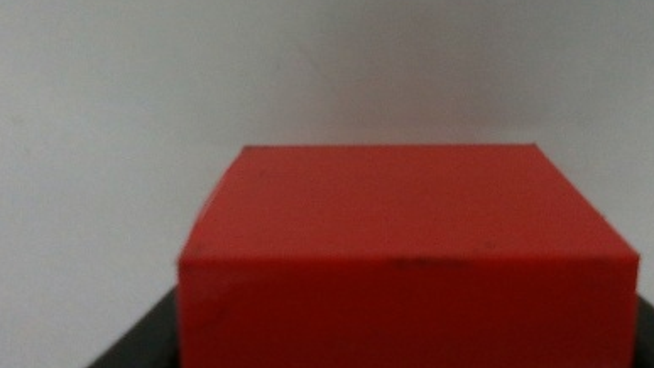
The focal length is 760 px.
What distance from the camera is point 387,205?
0.343 ft

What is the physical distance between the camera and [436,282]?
0.09m

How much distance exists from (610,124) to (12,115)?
11.2 cm

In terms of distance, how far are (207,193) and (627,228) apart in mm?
81

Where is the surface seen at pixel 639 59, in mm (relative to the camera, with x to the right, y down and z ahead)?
(60, -24, 143)

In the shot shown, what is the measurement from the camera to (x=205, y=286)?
3.47 inches

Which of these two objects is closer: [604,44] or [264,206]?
[264,206]

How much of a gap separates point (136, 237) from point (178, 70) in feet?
0.11

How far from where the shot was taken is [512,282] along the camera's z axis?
0.09 m

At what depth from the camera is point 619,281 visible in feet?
0.30

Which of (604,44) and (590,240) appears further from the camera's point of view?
(604,44)

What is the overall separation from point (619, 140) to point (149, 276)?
0.09 metres

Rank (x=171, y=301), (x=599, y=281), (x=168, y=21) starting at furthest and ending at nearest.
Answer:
(x=168, y=21)
(x=171, y=301)
(x=599, y=281)

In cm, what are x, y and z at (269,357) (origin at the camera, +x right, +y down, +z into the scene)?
(-0.7, 2.0, 9.0)

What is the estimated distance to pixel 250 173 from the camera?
0.399ft

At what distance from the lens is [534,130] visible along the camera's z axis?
144mm

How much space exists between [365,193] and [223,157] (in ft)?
0.13

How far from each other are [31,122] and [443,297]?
90mm

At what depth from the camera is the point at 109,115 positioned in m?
0.14

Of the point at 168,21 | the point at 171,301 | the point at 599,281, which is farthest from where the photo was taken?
the point at 168,21

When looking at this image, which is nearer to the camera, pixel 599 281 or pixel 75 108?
pixel 599 281

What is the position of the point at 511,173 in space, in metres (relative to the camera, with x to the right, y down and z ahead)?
(0.029, -0.002, 0.119)

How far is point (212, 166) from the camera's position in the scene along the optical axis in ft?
0.47
